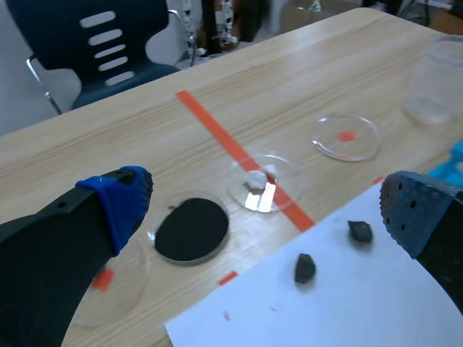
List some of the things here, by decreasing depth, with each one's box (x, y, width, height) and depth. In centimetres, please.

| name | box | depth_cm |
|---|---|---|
| dark blue chair | [7, 0, 175, 109] | 93.4 |
| clear plastic cup | [404, 35, 59, 89] | 40.1 |
| clear petri dish | [312, 114, 70, 48] | 40.0 |
| white cotton piece | [264, 164, 13, 15] | 35.4 |
| white cotton piece | [245, 171, 22, 18] | 34.1 |
| clear petri dish | [227, 154, 76, 59] | 34.1 |
| red tape strip | [177, 90, 138, 142] | 31.6 |
| black round disc | [154, 198, 75, 64] | 31.3 |
| clear petri dish | [72, 236, 78, 91] | 29.1 |
| dark stone | [348, 221, 25, 22] | 28.6 |
| red tape strip | [219, 271, 19, 15] | 28.2 |
| dark stone | [294, 254, 22, 30] | 26.4 |
| white paper sheet | [166, 185, 297, 162] | 26.2 |
| blue plastic object | [76, 166, 77, 90] | 10.0 |
| blue plastic object | [380, 171, 82, 88] | 9.3 |

